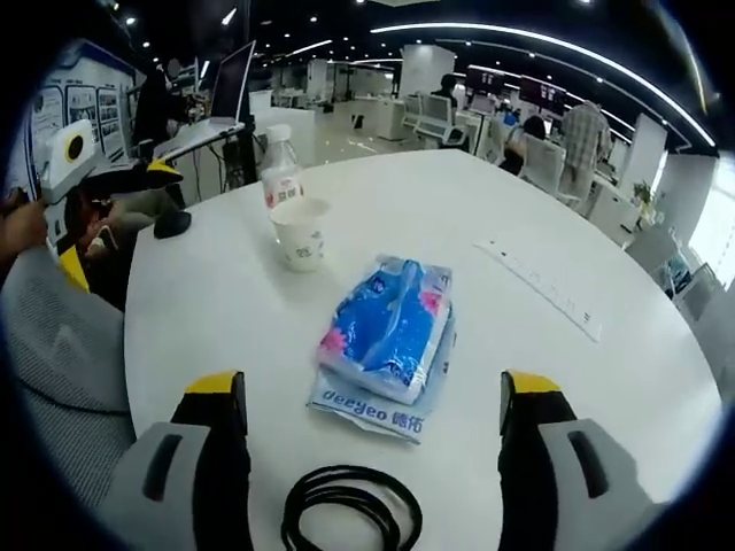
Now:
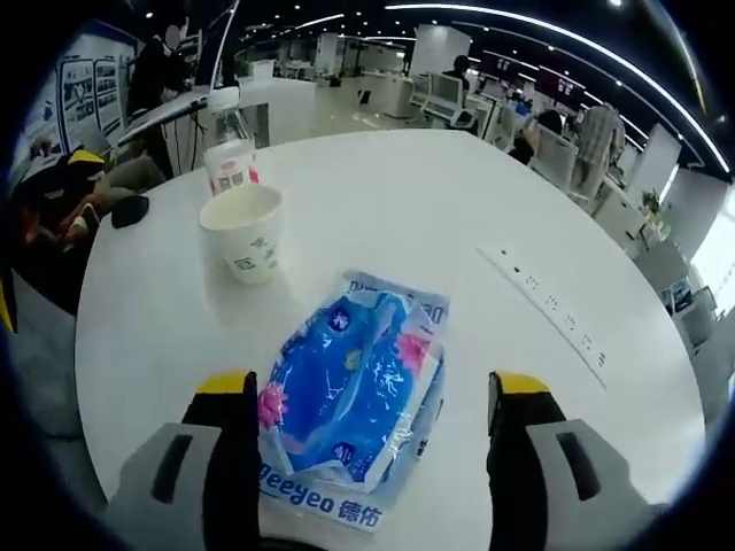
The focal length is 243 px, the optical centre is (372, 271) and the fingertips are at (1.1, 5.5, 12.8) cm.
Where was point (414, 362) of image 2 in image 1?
[432, 309]
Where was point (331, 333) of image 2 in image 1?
[372, 295]
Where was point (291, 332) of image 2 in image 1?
[341, 299]
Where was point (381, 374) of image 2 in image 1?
[411, 317]
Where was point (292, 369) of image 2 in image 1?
[347, 318]
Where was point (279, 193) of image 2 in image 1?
[326, 201]
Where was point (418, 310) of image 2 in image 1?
[431, 273]
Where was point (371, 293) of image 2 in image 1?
[398, 262]
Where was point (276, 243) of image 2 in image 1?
[326, 238]
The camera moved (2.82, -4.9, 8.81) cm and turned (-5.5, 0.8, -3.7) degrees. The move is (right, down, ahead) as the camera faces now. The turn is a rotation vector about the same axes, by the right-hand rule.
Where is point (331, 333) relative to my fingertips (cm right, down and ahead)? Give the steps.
Same point in image 1: (372, 295)
Lens distortion: small
With the camera's turn undone = (372, 295) rotated by (5.5, -0.8, 3.7) degrees = (368, 271)
Disparity in y = 271 − 333 = -62 px
Pixels from centre = 271 − 271 = 0 px
Depth = (focal length × move down − pixels from centre × move ahead) / disparity = (243 × (-4.9) − 0 × 8.81) / (-62) = (-1190.7 − 0) / (-62) = -1190.7 / (-62) = 19.2 cm
Right of the camera ≈ -3.4 cm
Down from the camera ≈ 5.1 cm
From the fingertips = (right, down, depth) − fingertips = (-3.4, 5.1, 19.2) − (1.1, 5.5, 12.8) = (-4.5, -0.4, 6.4) cm
Between the fingers? no
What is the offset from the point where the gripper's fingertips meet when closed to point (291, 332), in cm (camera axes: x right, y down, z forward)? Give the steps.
Same point in image 1: (341, 299)
Lens distortion: small
With the camera's turn undone = (341, 299) rotated by (5.5, -0.8, 3.7) degrees = (337, 273)
Disparity in y = 273 − 332 = -59 px
Pixels from centre = 273 − 271 = 2 px
Depth = (focal length × move down − pixels from centre × move ahead) / disparity = (243 × (-4.9) − 2 × 8.81) / (-59) = (-1190.7 − 17.62) / (-59) = -1208.32 / (-59) = 20.5 cm
Right of the camera ≈ -7.3 cm
Down from the camera ≈ 5.5 cm
From the fingertips = (right, down, depth) − fingertips = (-7.3, 5.5, 20.5) − (1.1, 5.5, 12.8) = (-8.4, 0.0, 7.7) cm
Between the fingers? no
